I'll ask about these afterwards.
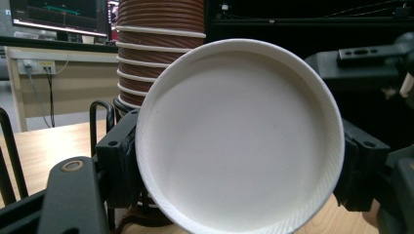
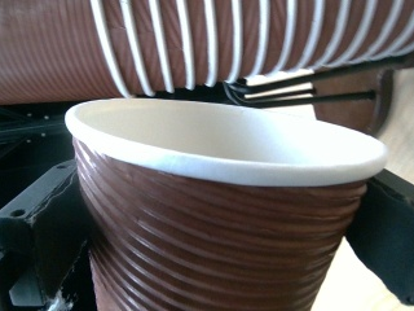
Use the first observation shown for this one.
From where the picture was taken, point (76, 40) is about 1.624 m away.
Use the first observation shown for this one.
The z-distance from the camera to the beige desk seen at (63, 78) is 1.324 m.
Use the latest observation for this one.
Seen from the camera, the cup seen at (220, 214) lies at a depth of 0.055 m.
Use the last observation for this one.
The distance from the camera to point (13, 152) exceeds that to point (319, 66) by 1.163 m.
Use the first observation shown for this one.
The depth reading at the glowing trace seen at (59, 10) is 1.495 m.
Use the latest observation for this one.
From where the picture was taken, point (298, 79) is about 0.197 m away.
